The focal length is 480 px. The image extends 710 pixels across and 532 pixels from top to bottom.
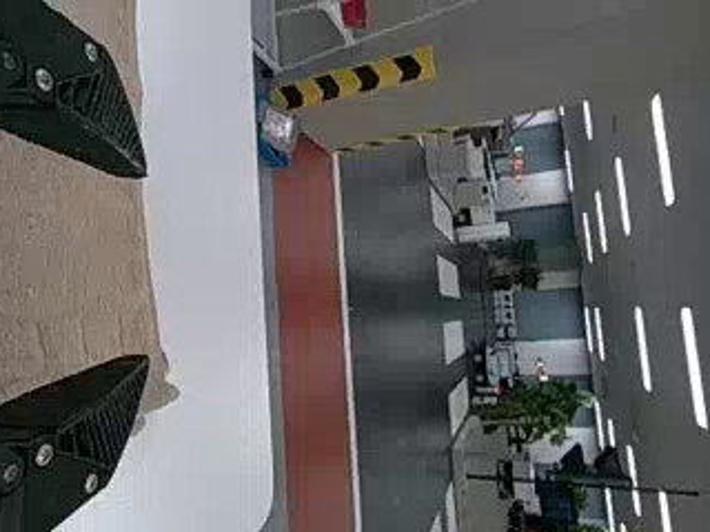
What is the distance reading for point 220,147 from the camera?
454mm

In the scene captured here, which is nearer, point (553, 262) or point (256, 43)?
point (256, 43)

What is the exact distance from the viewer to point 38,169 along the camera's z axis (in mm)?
263

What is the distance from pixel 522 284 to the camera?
43.295 ft

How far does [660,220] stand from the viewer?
20.265 ft

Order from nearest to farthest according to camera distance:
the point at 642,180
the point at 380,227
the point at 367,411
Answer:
1. the point at 367,411
2. the point at 380,227
3. the point at 642,180

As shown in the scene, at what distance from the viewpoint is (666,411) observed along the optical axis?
6.683m

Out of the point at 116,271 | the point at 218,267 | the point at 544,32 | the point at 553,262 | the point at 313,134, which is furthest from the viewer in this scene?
the point at 553,262

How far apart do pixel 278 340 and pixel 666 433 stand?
21.824ft

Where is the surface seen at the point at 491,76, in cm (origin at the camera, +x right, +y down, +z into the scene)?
(60.7, -85.1, 219.2)

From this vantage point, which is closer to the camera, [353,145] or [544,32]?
[544,32]

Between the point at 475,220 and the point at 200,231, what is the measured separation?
29.614 feet

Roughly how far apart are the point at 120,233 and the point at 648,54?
2473 mm

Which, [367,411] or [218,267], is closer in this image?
[218,267]

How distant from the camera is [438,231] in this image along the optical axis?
7082mm

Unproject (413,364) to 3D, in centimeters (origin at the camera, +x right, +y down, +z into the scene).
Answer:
(57.4, 98.6, 486.1)

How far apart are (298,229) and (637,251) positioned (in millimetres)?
6535

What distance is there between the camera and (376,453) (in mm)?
3559

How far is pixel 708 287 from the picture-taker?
483.6 cm

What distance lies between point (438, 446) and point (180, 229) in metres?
5.585

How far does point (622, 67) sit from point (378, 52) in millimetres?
1107

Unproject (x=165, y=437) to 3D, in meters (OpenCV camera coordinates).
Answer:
(-0.145, 0.131, 0.357)

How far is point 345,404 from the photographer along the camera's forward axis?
307.2cm
